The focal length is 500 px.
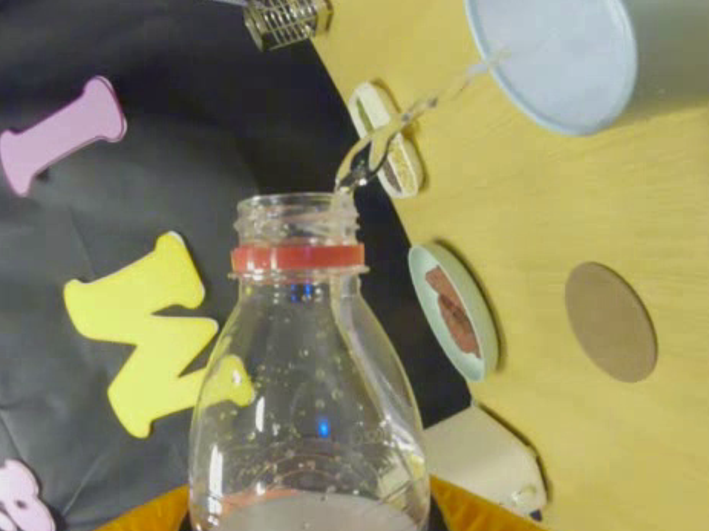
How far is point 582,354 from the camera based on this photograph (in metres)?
0.377

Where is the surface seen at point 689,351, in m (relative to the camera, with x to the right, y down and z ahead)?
(0.196, 0.053, 0.240)

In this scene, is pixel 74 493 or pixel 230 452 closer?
pixel 230 452

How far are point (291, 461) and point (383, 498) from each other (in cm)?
2.2

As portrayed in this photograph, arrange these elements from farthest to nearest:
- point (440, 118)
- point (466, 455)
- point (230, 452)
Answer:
point (466, 455), point (440, 118), point (230, 452)

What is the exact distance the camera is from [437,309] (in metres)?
0.664

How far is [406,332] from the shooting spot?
2.665 feet

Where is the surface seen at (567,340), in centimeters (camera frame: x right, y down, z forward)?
(18.2, 7.0, 39.6)

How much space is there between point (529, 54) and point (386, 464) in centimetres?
14.5

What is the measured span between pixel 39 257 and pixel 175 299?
0.303 meters

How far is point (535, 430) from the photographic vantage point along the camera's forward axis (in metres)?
0.545

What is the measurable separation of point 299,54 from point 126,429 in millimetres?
863

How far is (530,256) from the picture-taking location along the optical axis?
0.407m

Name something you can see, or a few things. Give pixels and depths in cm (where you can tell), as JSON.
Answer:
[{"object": "coaster", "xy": [610, 323], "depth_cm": 31.9}, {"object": "cup", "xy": [611, 28]}, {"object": "bottle", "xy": [310, 472], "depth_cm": 9.0}]

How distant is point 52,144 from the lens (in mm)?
824

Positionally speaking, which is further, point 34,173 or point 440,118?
point 34,173

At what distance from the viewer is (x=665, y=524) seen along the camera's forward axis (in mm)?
296

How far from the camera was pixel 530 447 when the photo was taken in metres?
0.568
